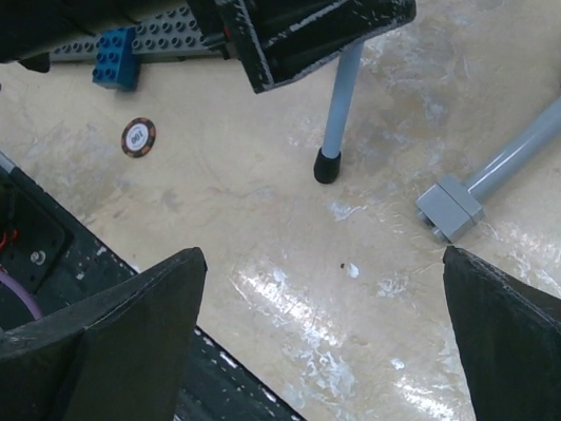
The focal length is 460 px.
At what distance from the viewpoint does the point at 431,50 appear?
33.4cm

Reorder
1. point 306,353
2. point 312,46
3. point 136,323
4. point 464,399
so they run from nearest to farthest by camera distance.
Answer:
point 136,323
point 312,46
point 464,399
point 306,353

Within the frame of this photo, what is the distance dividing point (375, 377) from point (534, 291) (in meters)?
0.230

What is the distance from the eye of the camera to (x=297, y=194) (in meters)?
0.364

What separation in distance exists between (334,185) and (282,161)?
5.1 centimetres

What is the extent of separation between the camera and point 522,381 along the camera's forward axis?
0.090 m

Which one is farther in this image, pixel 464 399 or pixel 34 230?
pixel 34 230

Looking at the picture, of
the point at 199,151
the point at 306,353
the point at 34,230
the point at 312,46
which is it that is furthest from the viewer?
the point at 34,230

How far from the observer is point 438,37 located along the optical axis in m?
0.334

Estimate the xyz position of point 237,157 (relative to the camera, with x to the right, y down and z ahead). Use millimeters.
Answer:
(-35, -45, 396)

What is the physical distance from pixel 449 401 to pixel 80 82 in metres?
0.467

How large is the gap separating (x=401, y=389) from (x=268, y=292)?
0.121 metres

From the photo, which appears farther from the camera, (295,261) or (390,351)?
(295,261)

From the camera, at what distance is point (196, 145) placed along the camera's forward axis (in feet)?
1.374

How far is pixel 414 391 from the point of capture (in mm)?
297

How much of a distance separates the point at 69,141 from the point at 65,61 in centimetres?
9.8

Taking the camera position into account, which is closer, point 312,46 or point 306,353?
point 312,46

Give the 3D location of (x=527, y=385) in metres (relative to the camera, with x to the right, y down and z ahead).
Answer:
(0.050, 0.035, 0.088)

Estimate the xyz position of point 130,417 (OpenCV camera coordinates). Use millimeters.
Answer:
(-33, 45, 104)

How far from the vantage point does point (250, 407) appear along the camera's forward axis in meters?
0.345

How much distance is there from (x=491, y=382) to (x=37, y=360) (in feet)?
0.311

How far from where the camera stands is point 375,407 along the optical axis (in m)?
0.307

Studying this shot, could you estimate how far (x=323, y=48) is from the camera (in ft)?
0.704
